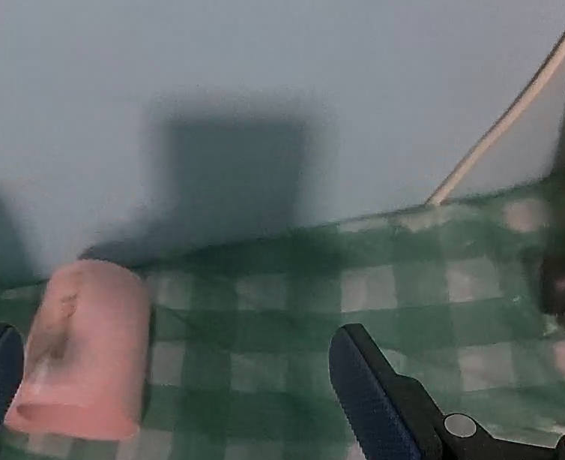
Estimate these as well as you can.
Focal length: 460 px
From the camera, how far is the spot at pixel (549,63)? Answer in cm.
approx. 23.2 centimetres
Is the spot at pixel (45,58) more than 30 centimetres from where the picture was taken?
no
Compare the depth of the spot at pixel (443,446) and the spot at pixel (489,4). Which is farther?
the spot at pixel (489,4)
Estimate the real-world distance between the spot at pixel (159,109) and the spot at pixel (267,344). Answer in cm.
approx. 15.3 centimetres
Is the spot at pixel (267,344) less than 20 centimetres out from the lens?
no
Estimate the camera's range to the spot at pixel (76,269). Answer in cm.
approx. 25.4 centimetres
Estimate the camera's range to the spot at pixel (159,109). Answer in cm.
approx. 23.5 centimetres
